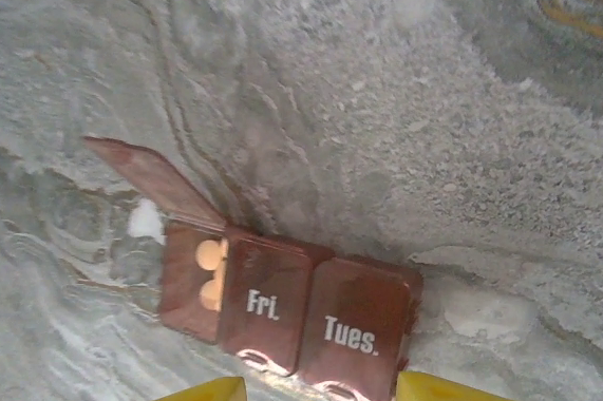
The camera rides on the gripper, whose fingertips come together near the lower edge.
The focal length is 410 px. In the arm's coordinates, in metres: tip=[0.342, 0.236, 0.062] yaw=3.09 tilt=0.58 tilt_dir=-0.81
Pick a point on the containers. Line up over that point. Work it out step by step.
Containers: at (296, 306)
Going straight down, the gripper lands at: (358, 359)
Error right in the picture ≈ -0.019 m
Error up in the picture ≈ 0.013 m
Picture right, in the arm's axes = (cos(yaw), sin(yaw)) = (cos(3.09), sin(3.09)) = (-0.999, 0.052)
Picture up, in the arm's axes = (-sin(yaw), cos(yaw)) = (-0.052, -0.999)
Move = error right × picture right + error up × picture up = -0.019 × (-0.999, 0.052) + 0.013 × (-0.052, -0.999) = (0.018, -0.014) m
Goal = tip + move = (0.342, 0.236) + (0.018, -0.014) = (0.360, 0.222) m
Length of the move = √(0.018² + (-0.014)²) = 0.023 m
Lined up to begin with (within 0.02 m)? 0.023 ≥ 0.02, so no
